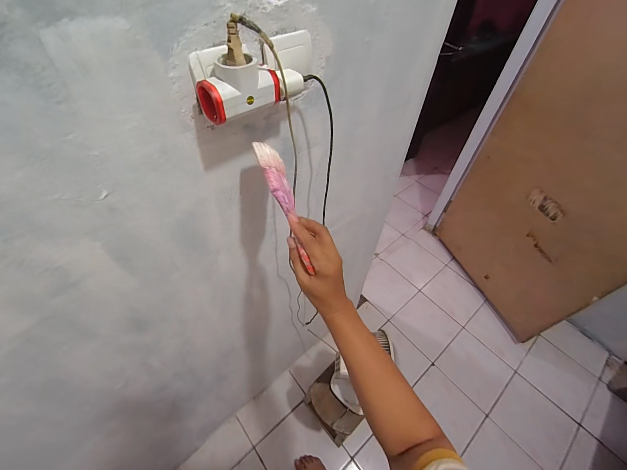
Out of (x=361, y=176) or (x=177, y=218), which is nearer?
(x=177, y=218)

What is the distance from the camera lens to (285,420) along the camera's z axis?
1275mm

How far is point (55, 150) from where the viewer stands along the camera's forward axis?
0.283 metres

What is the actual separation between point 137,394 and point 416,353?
51.65 inches

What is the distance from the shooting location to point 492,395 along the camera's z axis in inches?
54.48

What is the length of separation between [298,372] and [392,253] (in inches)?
42.45

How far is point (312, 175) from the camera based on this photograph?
1.978 ft

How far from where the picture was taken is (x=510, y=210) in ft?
4.600

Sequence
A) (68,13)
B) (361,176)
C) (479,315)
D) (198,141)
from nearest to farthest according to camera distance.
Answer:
(68,13), (198,141), (361,176), (479,315)

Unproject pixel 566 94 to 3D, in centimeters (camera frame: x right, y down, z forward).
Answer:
(109.8, -60.7, 119.5)

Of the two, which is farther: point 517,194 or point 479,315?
point 479,315

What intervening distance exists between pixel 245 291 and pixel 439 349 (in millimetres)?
1334

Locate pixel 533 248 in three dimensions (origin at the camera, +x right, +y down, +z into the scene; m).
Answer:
(1.044, 0.062, 1.310)

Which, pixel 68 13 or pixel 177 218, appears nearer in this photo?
pixel 68 13

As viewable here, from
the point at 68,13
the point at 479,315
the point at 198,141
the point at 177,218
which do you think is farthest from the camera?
the point at 479,315

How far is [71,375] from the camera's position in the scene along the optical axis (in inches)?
19.39

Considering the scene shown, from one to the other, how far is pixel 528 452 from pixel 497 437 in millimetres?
138

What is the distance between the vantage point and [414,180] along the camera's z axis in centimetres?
251.3

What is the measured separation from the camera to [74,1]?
23.3 centimetres

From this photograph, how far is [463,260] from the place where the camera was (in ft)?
5.948

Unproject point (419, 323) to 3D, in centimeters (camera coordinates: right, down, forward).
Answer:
(63.8, 53.4, 166.6)

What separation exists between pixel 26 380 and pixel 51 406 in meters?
0.110

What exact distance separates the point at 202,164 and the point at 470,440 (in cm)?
155.1
